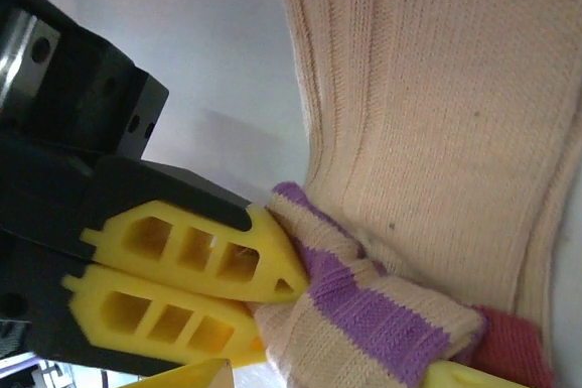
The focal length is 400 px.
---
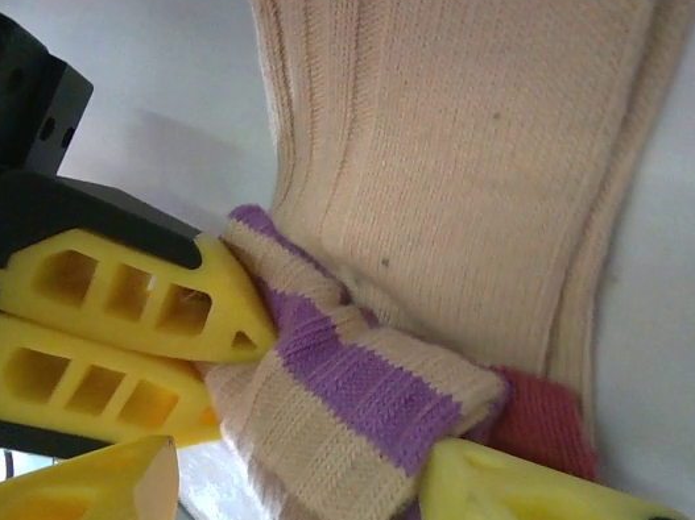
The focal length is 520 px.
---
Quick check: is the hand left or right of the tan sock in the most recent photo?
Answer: left
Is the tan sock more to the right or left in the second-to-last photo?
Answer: right
